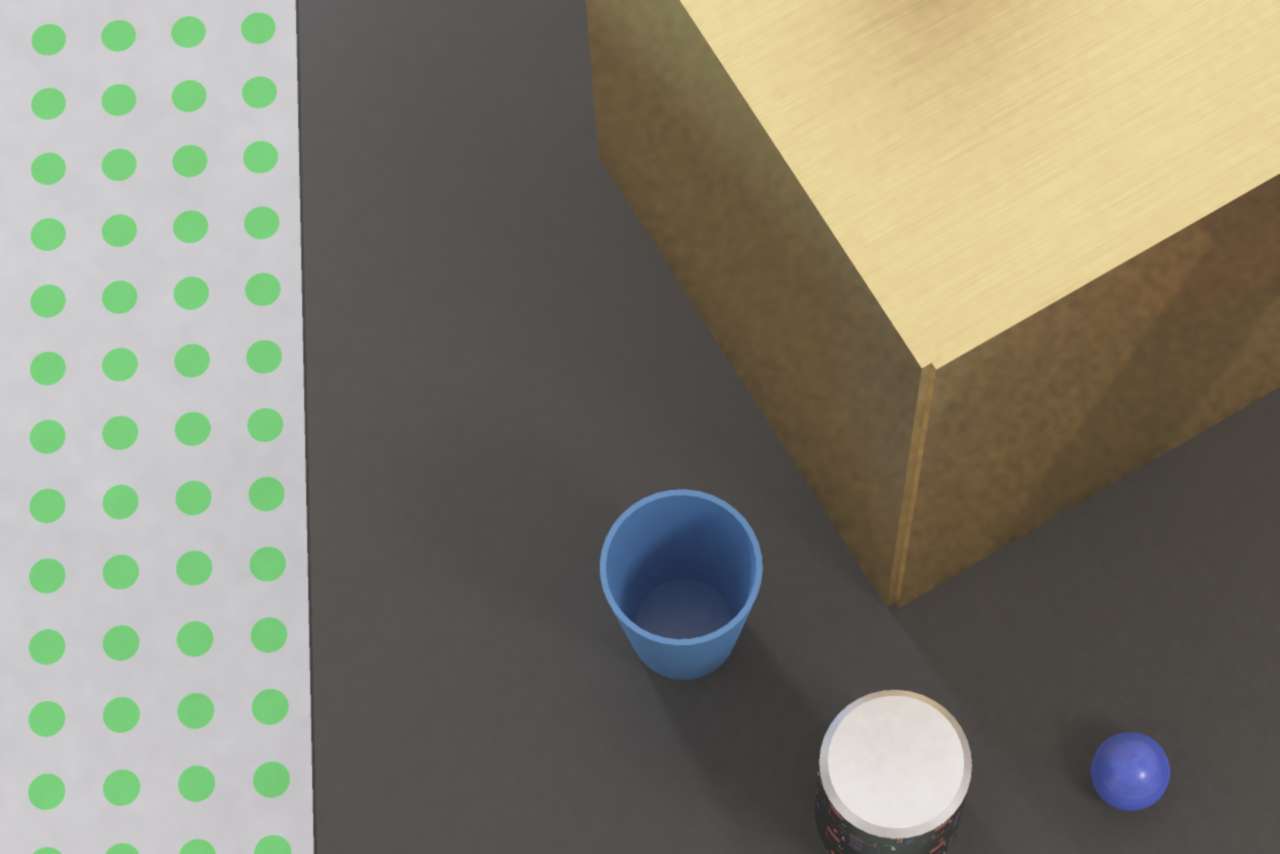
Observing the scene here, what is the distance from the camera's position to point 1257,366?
1897mm

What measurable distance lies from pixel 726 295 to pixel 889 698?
0.232m

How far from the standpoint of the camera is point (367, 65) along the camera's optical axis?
2.037 m

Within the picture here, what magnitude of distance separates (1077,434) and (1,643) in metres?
1.277

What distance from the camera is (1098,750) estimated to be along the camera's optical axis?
1876 millimetres

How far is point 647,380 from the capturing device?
77.71 inches

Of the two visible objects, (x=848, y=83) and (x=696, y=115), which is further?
(x=696, y=115)

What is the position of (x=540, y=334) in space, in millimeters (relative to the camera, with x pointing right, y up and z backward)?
(-54, 50, -1984)

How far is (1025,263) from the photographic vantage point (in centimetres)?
159.5

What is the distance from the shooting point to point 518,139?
202.1cm

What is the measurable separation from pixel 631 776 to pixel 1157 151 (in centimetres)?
47.9

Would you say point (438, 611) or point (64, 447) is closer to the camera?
point (438, 611)

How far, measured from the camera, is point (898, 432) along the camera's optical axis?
5.536ft

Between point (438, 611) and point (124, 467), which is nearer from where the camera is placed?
point (438, 611)

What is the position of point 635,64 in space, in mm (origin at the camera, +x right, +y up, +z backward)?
(-2, 177, -1799)

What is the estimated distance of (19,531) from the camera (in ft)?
9.491

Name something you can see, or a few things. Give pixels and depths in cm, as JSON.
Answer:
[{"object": "cup", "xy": [681, 579], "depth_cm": 193.3}]

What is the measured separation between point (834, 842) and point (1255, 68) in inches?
18.31
